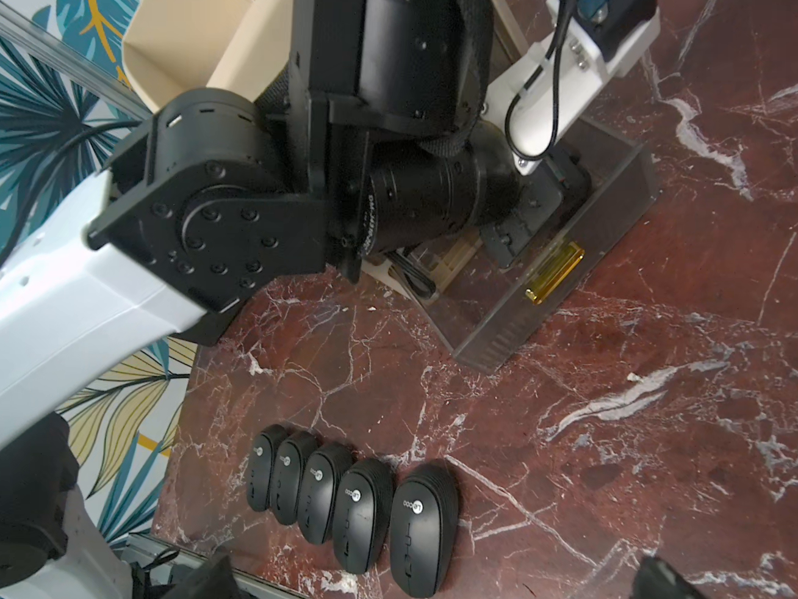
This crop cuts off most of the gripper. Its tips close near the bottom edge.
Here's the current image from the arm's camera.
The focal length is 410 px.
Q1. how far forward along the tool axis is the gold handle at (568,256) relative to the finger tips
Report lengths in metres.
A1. Approximately 0.233 m

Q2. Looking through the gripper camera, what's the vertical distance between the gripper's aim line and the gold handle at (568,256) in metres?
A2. 0.007 m up

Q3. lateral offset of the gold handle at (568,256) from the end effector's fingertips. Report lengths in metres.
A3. 0.099 m to the right

